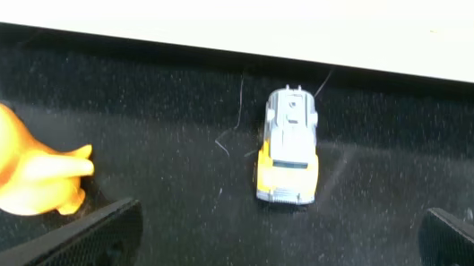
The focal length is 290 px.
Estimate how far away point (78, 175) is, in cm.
24.2
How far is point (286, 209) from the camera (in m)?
0.294
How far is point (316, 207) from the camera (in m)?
0.296
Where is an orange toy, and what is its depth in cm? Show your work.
Pixel: (34, 173)
Edge pixels: (6, 211), (38, 142)
Size in the image = √((38 - 6)² + (211 - 142)²) = 76 px
True size ≈ 5.5 cm
Distance from the camera = focal length × true size / size in the image = 290 × 5.5 / 76 = 21.0 cm
